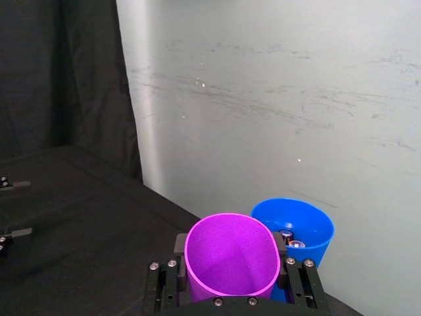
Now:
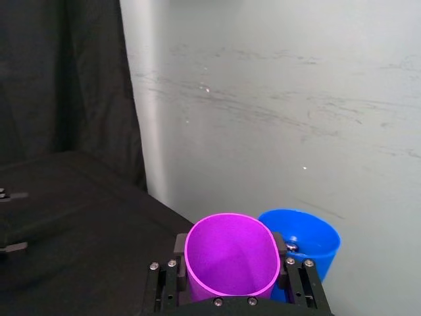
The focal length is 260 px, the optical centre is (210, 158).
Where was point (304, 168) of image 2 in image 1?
[299, 160]
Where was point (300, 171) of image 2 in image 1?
[295, 163]
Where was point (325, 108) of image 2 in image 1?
[319, 102]
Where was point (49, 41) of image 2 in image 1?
[44, 36]
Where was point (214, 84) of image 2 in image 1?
[209, 79]
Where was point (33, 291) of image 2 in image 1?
[37, 278]
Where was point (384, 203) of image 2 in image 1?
[375, 193]
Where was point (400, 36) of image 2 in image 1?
[389, 31]
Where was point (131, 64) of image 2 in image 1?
[127, 60]
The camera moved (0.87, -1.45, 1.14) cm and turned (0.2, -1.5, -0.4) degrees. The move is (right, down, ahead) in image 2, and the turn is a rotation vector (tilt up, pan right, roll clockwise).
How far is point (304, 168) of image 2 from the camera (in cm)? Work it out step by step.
Match in image 1: (299, 160)
Lens distortion: small
With the camera's turn undone = (299, 160) rotated by (-0.2, 1.5, 0.4) degrees = (307, 162)
Parallax in y = 162 - 168 = -6 px, too small to triangulate
Depth by eye ≈ 61.7 cm
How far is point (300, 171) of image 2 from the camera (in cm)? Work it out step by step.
Match in image 1: (295, 163)
Lens distortion: small
With the camera's turn undone = (295, 163) rotated by (-0.2, 1.5, 0.4) degrees = (303, 165)
Parallax in y = 165 - 171 = -6 px, too small to triangulate
Depth by eye ≈ 62.6 cm
